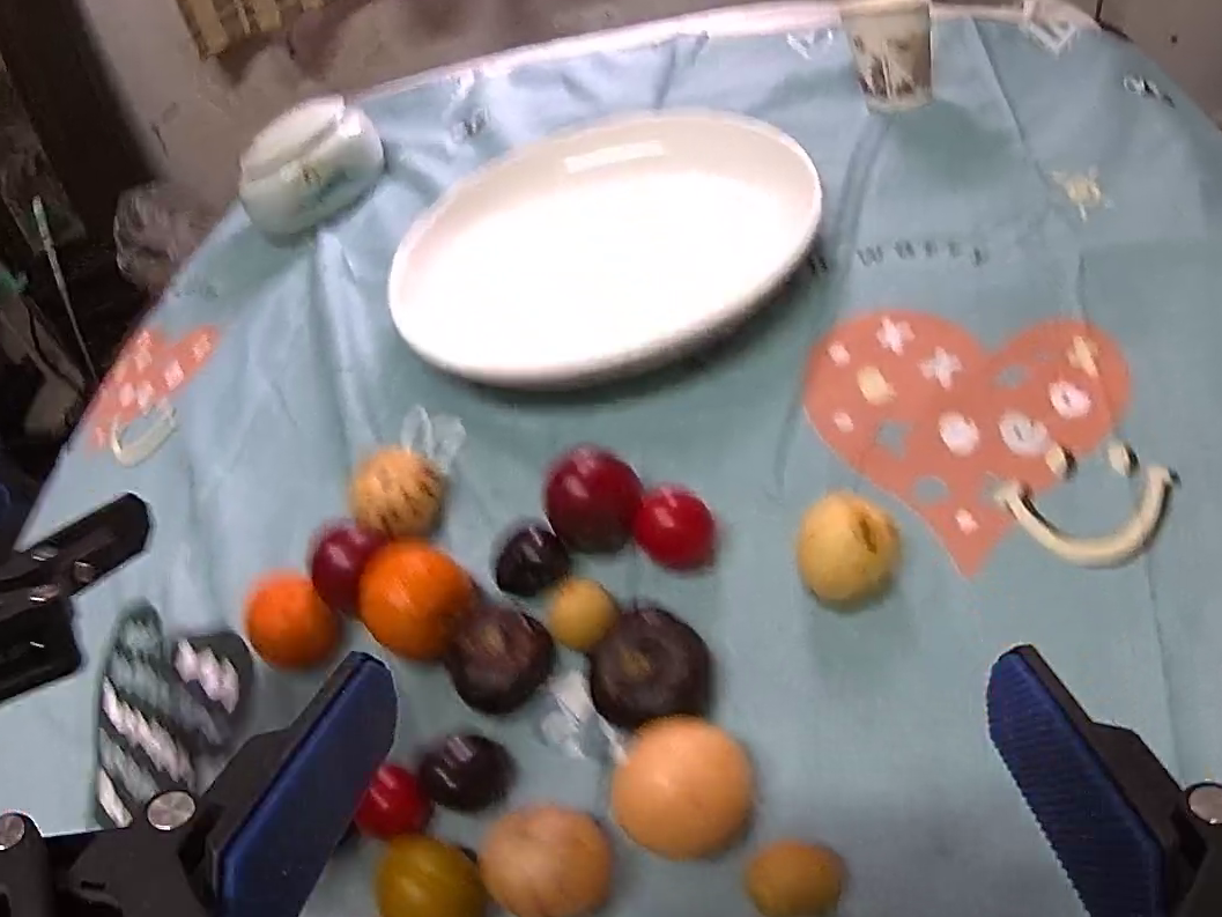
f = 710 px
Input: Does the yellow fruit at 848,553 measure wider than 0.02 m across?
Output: Yep
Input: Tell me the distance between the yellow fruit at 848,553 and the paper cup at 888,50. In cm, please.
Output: 38.3 cm
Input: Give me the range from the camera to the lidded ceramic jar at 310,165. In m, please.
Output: 0.483 m
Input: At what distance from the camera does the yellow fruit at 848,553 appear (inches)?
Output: 9.3 in
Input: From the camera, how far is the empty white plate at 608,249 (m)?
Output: 0.409 m
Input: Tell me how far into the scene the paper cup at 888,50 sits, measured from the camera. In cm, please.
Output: 43.1 cm
